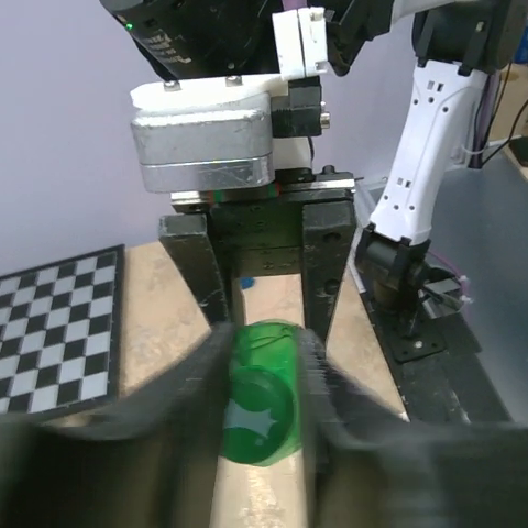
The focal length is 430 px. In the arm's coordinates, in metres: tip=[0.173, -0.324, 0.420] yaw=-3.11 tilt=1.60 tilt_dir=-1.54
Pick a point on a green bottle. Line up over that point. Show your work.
Green bottle: at (261, 429)
Where the gripper would land: (271, 359)
Error right in the image: about -0.002 m
Error up in the image: about -0.027 m
Image right, in the arm's axes = (cos(yaw), sin(yaw)) = (cos(-3.11), sin(-3.11)) = (-1.000, -0.032)
Image up, in the arm's axes = (-sin(yaw), cos(yaw)) = (0.032, -1.000)
Move = error right * image right + error up * image up = -0.002 * (-1.000, -0.032) + (-0.027) * (0.032, -1.000) = (0.001, 0.027) m
New position = tip + move = (0.173, -0.324) + (0.001, 0.027) = (0.174, -0.297) m
Length of the move = sqrt(0.001^2 + 0.027^2) = 0.027 m
Lined up already (within 0.02 m)? 0.027 >= 0.02, so no
